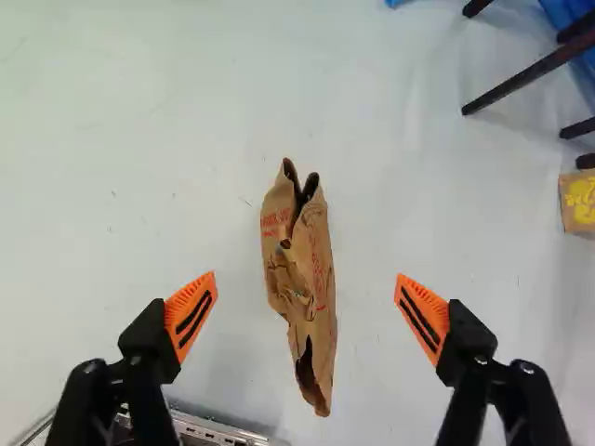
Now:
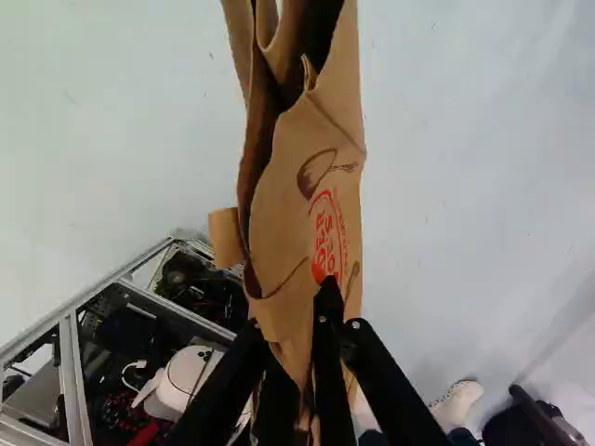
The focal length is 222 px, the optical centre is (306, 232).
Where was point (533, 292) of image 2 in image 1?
[506, 337]
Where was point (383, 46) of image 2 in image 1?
[273, 156]
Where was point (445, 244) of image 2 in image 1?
[396, 314]
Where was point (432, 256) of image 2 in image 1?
[389, 330]
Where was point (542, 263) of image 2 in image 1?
[499, 304]
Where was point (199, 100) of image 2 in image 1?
[104, 234]
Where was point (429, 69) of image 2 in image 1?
[319, 165]
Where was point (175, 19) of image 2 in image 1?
[74, 169]
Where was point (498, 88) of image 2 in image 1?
[384, 166]
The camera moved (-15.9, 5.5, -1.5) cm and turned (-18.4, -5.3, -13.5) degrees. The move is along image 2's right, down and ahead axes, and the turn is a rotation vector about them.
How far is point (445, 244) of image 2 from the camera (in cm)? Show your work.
Same point in image 1: (396, 314)
Lens distortion: small
With the camera's turn undone = (396, 314) rotated by (18.4, 5.3, 13.5) degrees = (400, 261)
Disparity in x = 400 - 445 = -45 px
Pixels from centre = 400 - 306 = 94 px
Depth = (focal length * move right - pixels from centre * move ahead) / disparity = (222 * (-15.9) - 94 * (-1.5)) / (-45) = (-3529.8 - (-141)) / (-45) = -3388.8 / (-45) = 75.3 cm
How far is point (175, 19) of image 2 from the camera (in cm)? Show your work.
Same point in image 1: (74, 169)
Lens distortion: too large to triangulate
Estimated depth ≈ 52.5 cm
